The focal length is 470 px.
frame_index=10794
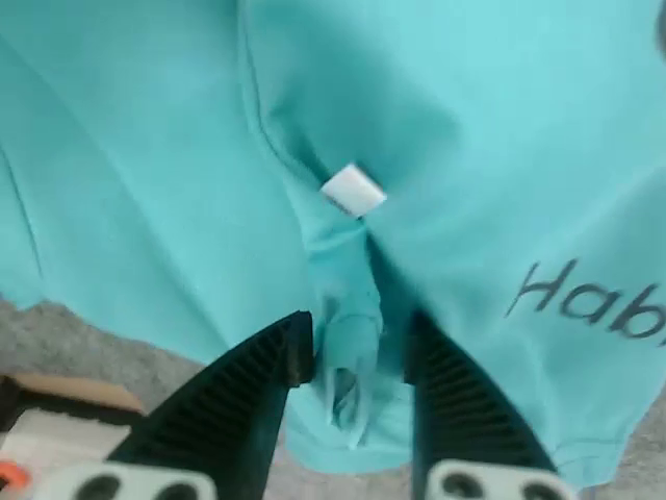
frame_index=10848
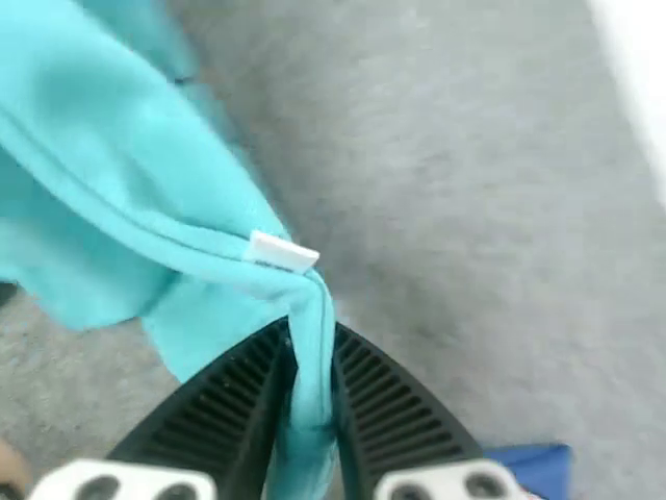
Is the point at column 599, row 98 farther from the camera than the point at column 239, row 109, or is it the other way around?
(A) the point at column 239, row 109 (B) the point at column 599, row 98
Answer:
(B)
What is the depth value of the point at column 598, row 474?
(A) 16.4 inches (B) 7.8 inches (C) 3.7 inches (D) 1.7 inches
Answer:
(A)
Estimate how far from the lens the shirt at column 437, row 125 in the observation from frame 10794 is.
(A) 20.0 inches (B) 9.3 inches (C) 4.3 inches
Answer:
(C)
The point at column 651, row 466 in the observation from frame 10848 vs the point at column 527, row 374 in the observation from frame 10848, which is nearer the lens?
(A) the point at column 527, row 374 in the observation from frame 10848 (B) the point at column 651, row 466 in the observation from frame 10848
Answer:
(A)
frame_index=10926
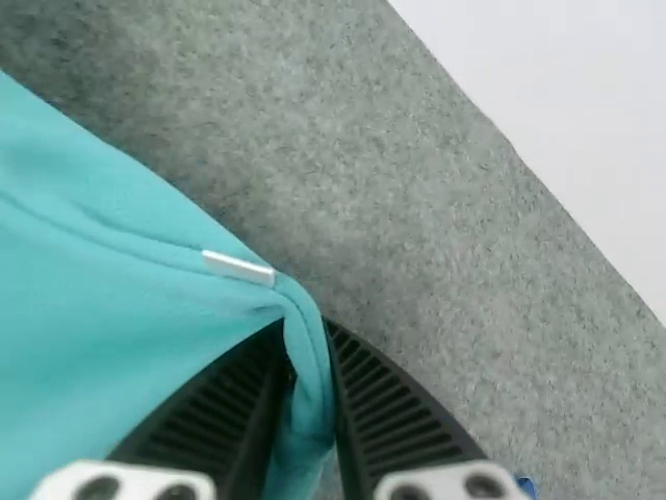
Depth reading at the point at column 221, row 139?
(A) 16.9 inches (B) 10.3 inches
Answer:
(B)
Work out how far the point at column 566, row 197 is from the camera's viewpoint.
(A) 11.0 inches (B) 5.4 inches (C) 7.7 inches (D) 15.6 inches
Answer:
(D)
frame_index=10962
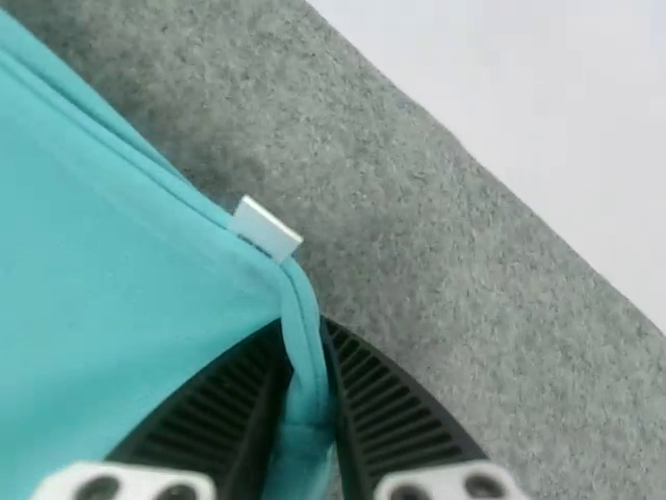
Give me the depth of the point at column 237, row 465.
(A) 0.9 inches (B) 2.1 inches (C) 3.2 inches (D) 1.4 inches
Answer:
(C)
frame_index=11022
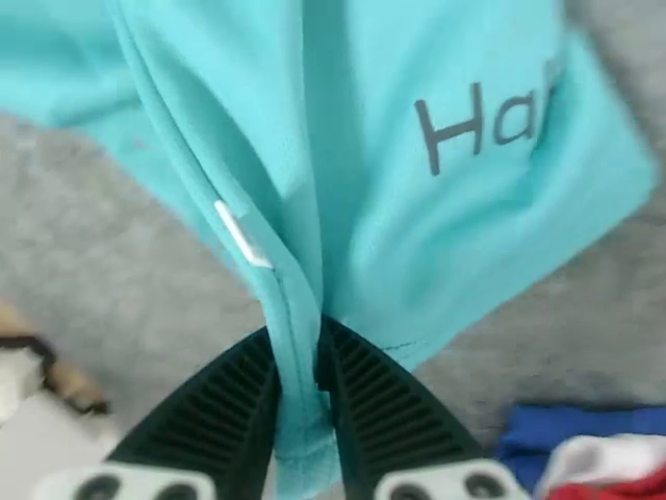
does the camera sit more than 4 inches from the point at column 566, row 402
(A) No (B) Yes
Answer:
(B)
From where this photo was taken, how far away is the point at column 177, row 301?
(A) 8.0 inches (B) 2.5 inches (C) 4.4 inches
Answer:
(A)
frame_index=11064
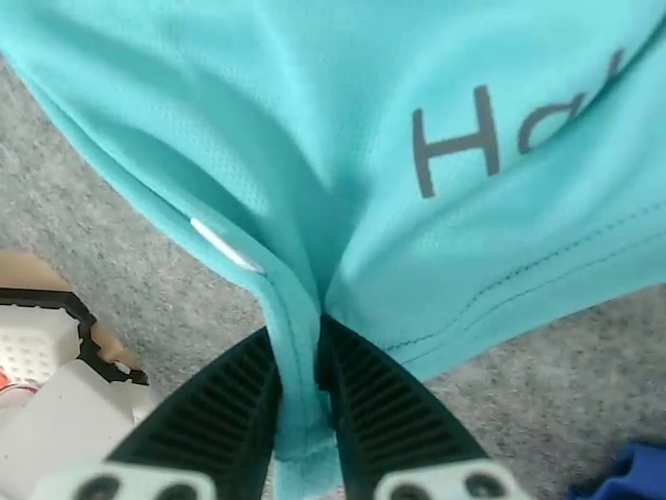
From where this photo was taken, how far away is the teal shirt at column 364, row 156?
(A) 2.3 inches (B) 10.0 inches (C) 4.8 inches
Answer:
(C)
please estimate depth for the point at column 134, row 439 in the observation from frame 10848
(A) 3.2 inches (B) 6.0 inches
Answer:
(A)
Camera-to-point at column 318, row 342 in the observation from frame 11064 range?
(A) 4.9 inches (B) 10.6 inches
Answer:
(A)
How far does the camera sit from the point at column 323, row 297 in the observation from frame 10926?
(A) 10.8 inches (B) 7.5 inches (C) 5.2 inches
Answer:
(A)
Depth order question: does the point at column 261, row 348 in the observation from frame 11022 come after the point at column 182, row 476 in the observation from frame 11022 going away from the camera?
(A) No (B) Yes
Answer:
(B)
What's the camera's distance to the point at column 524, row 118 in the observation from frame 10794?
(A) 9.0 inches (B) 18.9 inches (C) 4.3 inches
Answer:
(C)
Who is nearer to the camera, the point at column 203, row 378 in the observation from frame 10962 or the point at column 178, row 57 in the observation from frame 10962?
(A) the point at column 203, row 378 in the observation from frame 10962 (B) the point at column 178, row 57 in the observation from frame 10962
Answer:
(A)
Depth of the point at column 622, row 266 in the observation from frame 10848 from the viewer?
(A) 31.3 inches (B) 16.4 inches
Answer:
(B)
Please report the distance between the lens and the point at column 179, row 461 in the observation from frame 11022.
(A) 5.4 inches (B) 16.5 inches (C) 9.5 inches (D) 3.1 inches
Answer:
(D)
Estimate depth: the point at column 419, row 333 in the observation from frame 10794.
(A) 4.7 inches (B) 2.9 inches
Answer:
(A)
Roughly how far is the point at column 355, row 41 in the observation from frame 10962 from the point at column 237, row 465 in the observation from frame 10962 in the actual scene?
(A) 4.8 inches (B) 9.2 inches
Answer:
(B)
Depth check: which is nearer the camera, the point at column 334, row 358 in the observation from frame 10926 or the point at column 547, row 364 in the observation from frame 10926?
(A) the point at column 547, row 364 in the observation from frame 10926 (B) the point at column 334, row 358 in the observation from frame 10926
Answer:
(B)
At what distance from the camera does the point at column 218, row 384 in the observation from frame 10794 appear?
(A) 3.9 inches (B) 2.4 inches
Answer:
(A)
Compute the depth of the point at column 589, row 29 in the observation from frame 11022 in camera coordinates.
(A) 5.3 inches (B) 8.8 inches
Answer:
(A)
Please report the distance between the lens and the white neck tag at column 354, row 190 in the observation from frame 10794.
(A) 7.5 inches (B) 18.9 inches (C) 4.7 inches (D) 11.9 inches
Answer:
(C)
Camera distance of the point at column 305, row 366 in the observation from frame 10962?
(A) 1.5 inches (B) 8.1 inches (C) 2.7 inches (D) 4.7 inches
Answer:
(D)
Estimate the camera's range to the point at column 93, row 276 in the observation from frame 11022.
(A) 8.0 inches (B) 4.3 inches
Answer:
(A)
